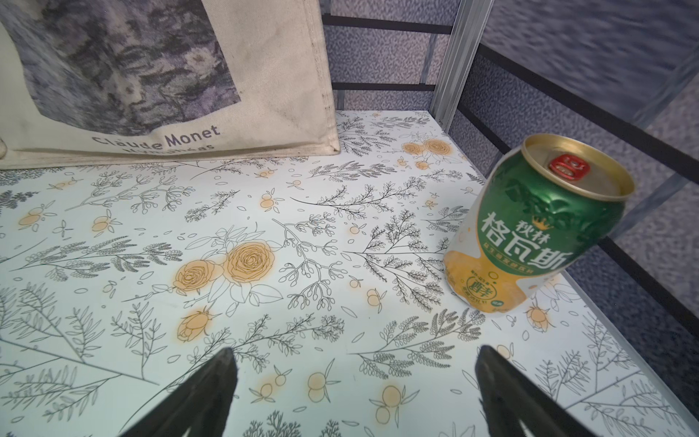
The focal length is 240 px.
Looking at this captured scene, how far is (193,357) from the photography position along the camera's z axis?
15.6cm

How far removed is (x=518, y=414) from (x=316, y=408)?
11.4 cm

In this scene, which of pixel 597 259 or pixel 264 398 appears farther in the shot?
pixel 597 259

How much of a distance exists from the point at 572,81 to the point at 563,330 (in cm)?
25.0

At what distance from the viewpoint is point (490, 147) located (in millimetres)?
392

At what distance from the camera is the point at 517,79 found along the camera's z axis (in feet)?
1.10

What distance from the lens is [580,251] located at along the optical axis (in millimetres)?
131

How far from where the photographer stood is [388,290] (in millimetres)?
201

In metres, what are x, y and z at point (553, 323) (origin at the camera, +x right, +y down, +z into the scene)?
(0.161, 0.078, 0.196)

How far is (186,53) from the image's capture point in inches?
7.61

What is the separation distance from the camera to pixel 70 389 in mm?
140

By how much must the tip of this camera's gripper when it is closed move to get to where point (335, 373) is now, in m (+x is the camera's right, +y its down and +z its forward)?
(-0.012, 0.042, 0.062)

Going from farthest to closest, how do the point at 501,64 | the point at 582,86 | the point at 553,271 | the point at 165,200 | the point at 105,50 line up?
the point at 501,64 → the point at 582,86 → the point at 165,200 → the point at 105,50 → the point at 553,271

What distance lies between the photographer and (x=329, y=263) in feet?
0.70

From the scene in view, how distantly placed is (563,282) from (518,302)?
94 mm

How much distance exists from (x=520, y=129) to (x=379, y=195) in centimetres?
23.0

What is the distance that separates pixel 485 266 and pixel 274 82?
0.24 m

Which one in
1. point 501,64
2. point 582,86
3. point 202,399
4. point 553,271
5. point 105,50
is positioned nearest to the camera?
point 202,399

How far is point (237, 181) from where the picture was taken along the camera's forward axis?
0.882 feet

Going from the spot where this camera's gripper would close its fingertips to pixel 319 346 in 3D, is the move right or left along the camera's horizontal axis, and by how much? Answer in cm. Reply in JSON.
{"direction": "left", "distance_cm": 2.3}

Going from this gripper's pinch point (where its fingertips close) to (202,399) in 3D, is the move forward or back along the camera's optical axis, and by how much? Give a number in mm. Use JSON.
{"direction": "back", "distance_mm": 21}

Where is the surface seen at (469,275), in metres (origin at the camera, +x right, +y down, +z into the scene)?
(0.084, 0.037, 0.176)

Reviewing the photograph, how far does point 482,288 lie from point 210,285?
7.95 inches

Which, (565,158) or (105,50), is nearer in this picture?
(565,158)

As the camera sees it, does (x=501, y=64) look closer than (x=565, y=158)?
No

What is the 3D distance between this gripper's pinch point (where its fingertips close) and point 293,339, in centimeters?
8.8

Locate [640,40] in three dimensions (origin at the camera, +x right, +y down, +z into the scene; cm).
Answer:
(25.4, -14.7, 21.5)
